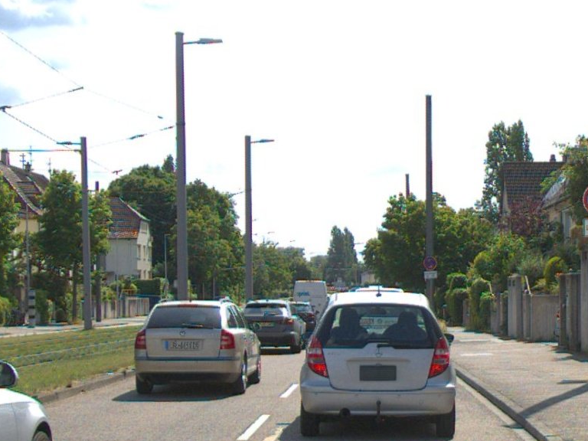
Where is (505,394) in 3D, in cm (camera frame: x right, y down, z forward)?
(313, 246, 1804)

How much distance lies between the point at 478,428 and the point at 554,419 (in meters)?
0.91

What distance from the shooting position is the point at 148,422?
15181mm

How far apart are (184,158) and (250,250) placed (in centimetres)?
2344

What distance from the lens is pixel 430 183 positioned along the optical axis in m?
60.6

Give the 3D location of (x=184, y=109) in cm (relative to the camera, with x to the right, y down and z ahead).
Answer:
(-319, -309, 3693)

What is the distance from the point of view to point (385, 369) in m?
13.1

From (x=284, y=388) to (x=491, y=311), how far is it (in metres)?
31.9

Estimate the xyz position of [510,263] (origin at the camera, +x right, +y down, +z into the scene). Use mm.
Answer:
(9282, 1746, 52642)

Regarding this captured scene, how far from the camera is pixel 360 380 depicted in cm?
1303

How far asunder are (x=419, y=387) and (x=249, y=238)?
47.2 meters

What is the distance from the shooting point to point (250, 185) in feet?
197

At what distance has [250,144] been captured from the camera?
60233 millimetres

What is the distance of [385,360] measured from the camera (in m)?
13.0

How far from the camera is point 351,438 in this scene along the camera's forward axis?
13.5m

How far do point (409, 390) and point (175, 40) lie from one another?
998 inches

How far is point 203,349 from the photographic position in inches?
743

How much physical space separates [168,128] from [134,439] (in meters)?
23.8
